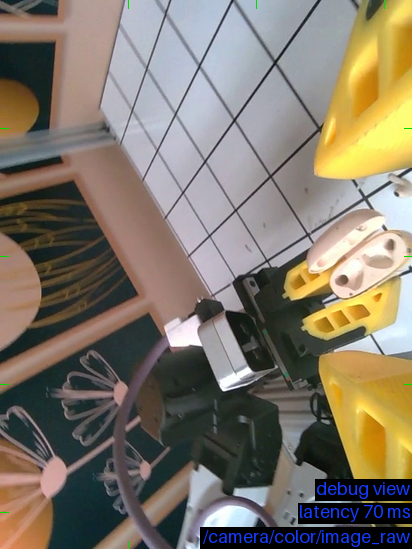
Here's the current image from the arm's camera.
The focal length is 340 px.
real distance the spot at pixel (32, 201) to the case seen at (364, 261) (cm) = 71.4
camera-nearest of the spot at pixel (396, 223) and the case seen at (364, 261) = case seen at (364, 261)
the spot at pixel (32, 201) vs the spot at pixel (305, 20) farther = spot at pixel (32, 201)
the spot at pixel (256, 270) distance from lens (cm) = 59.7
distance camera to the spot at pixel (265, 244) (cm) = 55.5
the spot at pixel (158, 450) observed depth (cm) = 66.0
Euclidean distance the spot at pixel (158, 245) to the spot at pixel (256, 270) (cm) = 30.2
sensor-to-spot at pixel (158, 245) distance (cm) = 81.0
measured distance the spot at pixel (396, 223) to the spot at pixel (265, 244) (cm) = 21.0
